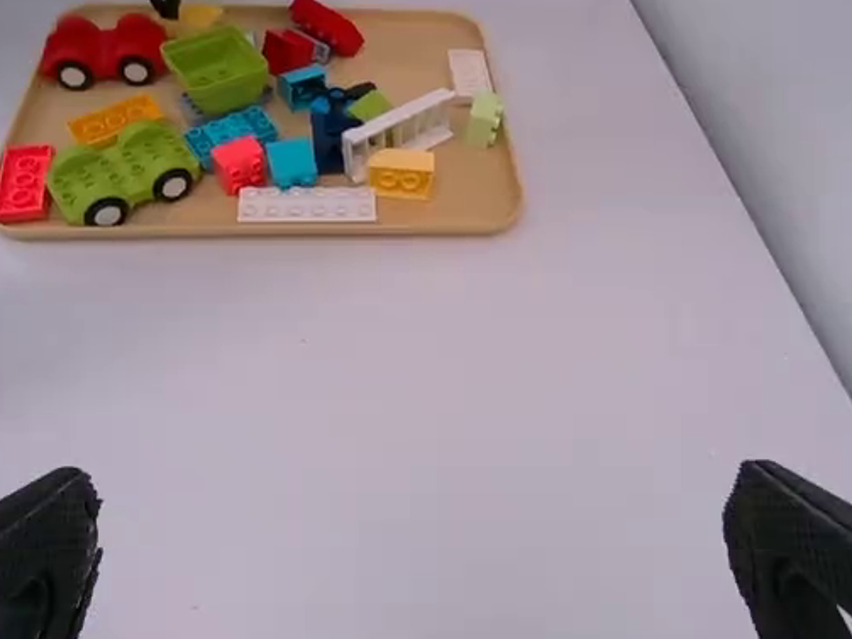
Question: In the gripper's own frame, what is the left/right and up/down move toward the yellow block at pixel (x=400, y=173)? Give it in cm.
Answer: 1 centimeter left, 8 centimeters down.

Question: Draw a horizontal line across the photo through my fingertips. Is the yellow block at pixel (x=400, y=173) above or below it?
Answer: In the photo, the yellow block at pixel (x=400, y=173) is above the fingertips.

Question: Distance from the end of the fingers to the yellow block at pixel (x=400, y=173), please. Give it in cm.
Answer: 40 centimeters.

